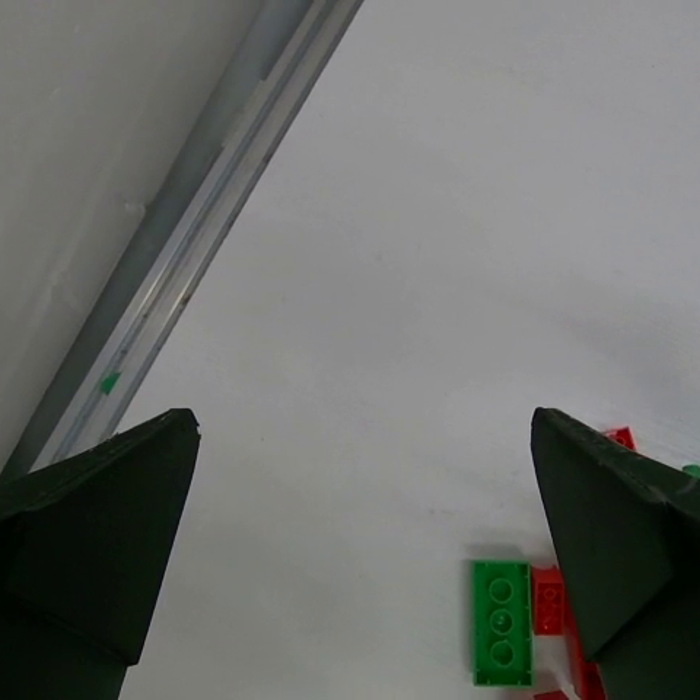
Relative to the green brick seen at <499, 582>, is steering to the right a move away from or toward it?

toward

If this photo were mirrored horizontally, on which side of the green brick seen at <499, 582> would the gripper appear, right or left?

right

